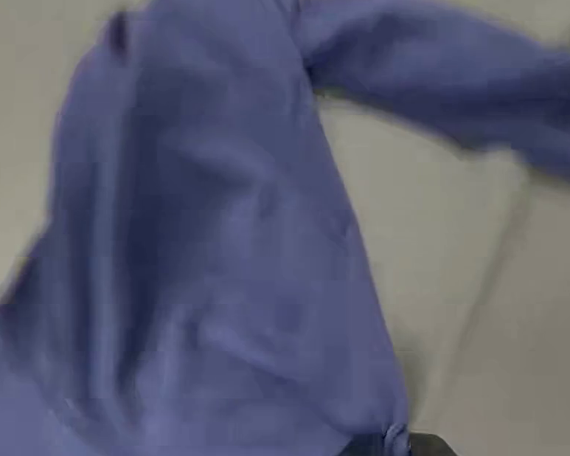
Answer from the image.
the surface at (485, 204) camera depth	14.7 centimeters
farther from viewpoint the surface at (567, 372) vs the surface at (475, 16)	the surface at (475, 16)
the surface at (60, 35) distance from lens	22.4 centimeters
